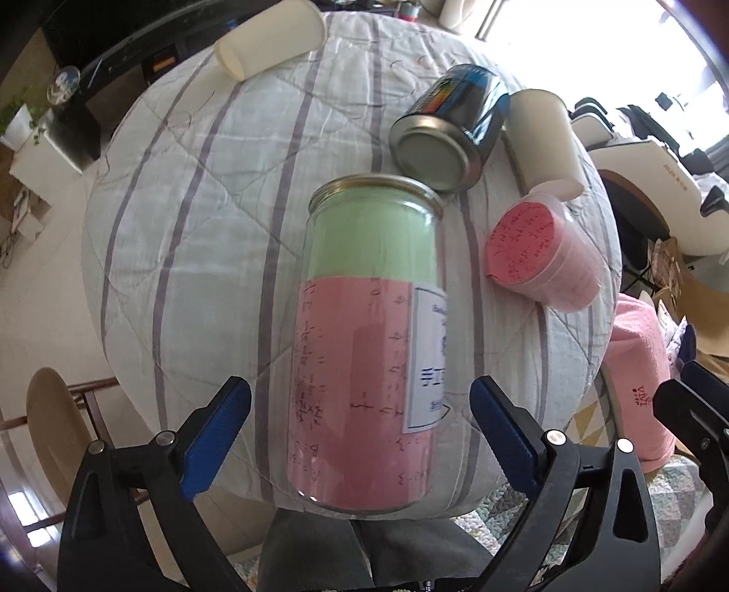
The z-distance from the camera to pixel [200, 101] is seven inches.
The distance of pixel [267, 84] from pixel [325, 305] is about nine inches.
distance from pixel [444, 461] to pixel [392, 166] is roughly eight inches
